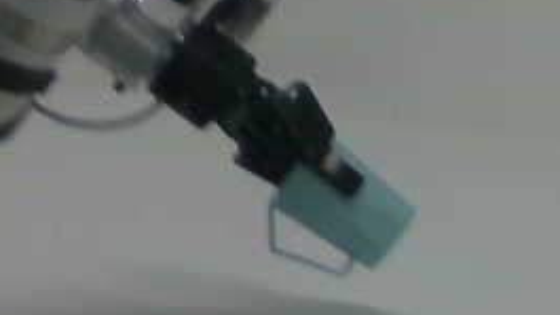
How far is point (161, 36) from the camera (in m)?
0.975
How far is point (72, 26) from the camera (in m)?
0.909
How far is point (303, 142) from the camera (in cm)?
100.8
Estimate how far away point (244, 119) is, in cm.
100.8
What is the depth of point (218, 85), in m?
0.990
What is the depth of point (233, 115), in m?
1.028
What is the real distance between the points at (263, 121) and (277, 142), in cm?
2.0
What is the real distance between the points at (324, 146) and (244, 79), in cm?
8.5
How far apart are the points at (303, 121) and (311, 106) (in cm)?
1.5
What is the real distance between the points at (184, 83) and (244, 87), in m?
0.045
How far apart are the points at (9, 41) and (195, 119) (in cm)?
16.7
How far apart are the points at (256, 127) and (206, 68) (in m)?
0.061
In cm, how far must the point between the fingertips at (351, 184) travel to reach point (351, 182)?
1.0
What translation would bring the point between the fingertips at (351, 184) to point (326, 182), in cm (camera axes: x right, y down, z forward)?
-2.0, -0.2, -0.5
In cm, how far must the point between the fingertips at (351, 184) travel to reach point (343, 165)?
2.3
